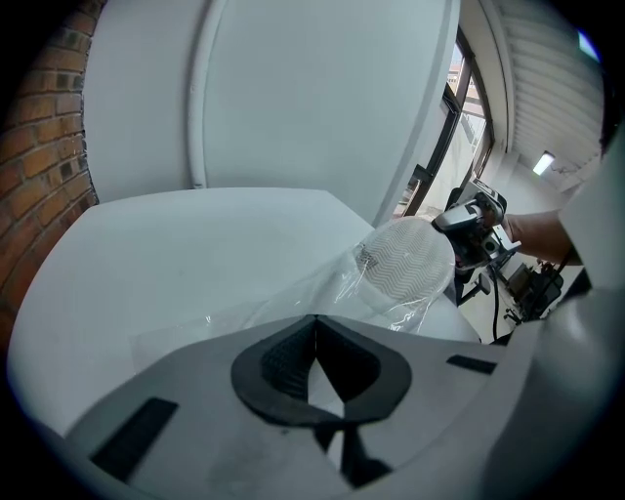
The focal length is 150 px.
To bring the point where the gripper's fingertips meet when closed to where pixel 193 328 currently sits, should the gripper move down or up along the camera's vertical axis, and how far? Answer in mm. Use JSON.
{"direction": "down", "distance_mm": 25}

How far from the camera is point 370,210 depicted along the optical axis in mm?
814

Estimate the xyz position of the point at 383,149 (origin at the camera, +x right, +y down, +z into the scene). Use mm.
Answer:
(322, -453, 580)

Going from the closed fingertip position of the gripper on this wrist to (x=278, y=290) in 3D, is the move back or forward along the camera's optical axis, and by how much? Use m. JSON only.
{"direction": "forward", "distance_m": 0.059}

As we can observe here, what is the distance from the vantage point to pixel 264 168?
446 mm

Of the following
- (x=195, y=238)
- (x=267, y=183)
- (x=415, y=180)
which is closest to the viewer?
(x=195, y=238)

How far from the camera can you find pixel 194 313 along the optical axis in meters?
0.117

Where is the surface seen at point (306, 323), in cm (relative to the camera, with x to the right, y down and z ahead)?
(-0.5, 5.2, 9.2)

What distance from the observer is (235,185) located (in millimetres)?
437

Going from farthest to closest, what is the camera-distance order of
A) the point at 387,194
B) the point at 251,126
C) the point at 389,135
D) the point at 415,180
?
the point at 415,180
the point at 387,194
the point at 389,135
the point at 251,126

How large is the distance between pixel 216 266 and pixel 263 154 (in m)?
0.407

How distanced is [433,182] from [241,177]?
2.094m

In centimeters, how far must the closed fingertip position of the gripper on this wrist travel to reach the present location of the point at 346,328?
3.0

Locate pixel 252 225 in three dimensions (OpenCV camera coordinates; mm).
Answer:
(-114, -40, 259)

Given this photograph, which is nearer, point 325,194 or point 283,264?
point 283,264

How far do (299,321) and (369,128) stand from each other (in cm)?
70.7

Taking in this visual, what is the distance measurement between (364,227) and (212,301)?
0.348 metres

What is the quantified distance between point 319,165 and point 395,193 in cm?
49.3

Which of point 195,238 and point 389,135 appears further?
point 389,135

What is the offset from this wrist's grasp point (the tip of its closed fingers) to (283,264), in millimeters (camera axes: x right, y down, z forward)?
(-51, -29, 94)

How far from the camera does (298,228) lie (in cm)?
28.7

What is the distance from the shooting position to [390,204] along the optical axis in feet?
2.604

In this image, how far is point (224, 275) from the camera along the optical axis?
0.534ft

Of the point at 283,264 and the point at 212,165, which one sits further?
the point at 212,165

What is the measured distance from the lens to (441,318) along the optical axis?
7.15 inches

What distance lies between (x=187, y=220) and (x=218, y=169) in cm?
25.5

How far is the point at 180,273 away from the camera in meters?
0.144
